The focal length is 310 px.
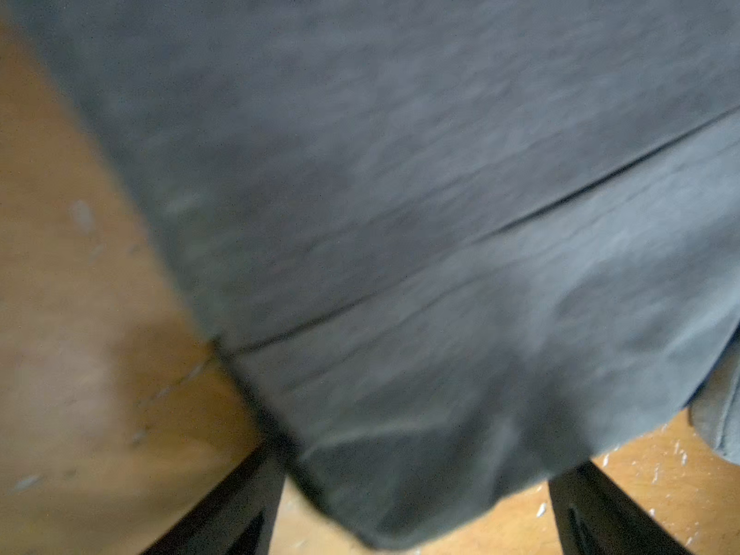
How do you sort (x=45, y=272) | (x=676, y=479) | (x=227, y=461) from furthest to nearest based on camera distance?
(x=676, y=479) > (x=227, y=461) > (x=45, y=272)

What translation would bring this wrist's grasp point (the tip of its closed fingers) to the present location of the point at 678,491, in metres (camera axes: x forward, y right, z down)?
(0.118, 0.224, 0.103)

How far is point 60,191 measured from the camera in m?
0.072

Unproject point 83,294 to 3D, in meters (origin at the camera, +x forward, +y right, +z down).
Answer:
(0.077, -0.065, 0.004)

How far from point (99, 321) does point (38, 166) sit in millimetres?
33

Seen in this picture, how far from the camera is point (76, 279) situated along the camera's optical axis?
0.076 metres

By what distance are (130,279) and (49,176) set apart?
0.078 feet

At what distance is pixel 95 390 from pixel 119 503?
0.111ft

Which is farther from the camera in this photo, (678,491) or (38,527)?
(678,491)

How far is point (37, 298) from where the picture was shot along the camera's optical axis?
0.075m

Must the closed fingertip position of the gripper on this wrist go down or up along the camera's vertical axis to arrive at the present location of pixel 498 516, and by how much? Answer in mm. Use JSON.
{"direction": "down", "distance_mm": 63}

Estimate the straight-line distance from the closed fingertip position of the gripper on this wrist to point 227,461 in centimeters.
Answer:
5.2

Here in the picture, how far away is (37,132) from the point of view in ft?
0.228

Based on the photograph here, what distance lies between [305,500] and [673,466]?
263mm

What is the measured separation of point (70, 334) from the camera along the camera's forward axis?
0.078 meters

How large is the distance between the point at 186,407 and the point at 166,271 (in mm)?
36

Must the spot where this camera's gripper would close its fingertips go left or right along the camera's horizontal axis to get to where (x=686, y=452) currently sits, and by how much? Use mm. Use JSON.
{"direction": "right", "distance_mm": 221}

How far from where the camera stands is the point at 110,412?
0.279ft

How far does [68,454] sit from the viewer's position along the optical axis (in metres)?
0.085

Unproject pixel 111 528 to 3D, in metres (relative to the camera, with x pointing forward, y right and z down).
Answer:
(0.093, -0.071, 0.065)

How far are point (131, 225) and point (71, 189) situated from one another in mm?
12

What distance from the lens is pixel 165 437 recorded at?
0.091 metres

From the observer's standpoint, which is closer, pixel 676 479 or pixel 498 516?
pixel 498 516

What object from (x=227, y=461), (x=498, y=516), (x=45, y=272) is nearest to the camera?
(x=45, y=272)

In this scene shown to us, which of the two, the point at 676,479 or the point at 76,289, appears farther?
the point at 676,479

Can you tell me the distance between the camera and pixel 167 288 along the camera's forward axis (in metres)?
0.084

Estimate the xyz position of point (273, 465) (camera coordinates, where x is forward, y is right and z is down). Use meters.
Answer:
(0.096, -0.028, 0.053)
